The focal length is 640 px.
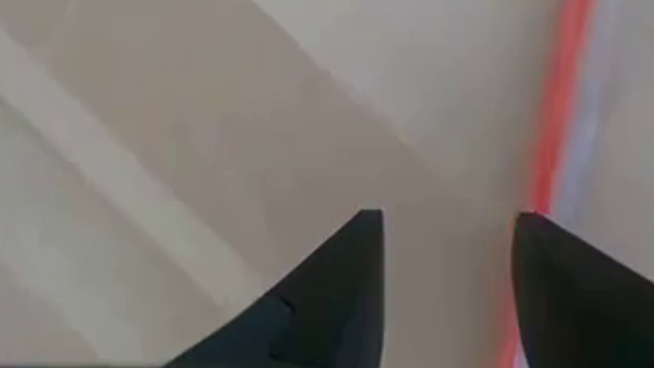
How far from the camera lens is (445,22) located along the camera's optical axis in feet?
0.42

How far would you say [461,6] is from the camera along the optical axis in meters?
0.13

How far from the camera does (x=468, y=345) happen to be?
5.28 inches

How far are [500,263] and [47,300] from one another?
10.6cm

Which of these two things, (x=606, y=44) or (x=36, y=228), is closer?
(x=606, y=44)

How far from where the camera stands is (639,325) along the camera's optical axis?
6.5cm

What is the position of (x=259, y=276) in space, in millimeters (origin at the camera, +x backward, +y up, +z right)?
(-144, -20, -14)

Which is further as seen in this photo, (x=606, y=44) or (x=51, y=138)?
(x=51, y=138)

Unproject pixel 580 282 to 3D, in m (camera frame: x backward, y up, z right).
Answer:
(-0.076, -0.012, 0.031)

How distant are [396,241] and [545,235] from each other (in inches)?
1.87

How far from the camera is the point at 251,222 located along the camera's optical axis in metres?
0.14

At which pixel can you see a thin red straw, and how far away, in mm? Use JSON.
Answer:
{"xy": [570, 89], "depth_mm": 122}

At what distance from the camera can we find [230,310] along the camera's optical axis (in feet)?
0.48

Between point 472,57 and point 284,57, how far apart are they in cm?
4.0

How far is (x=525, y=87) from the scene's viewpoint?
0.408ft

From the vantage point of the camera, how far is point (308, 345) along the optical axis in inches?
2.50
